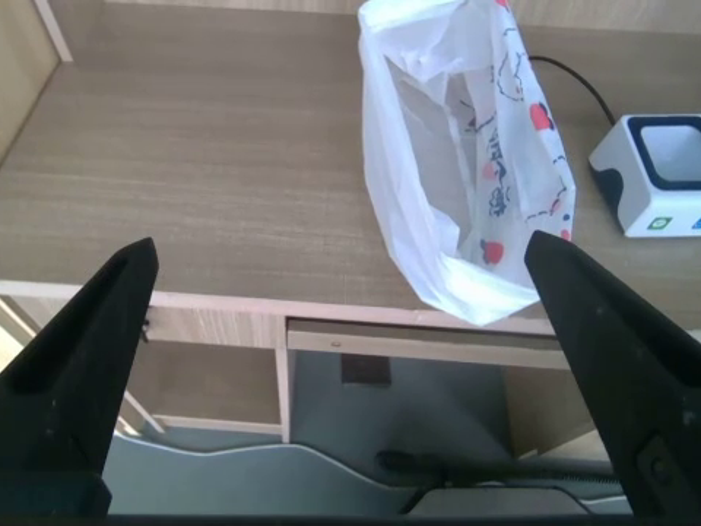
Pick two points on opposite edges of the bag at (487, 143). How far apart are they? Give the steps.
True size: about 16.9 cm
Edge pixels: (367, 180), (554, 124)
Size in the image = sqrt((554 - 367)^2 + (180 - 124)^2) = 195 px
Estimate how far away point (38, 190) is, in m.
0.49
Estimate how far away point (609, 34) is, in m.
0.67
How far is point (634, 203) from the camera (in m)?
0.46
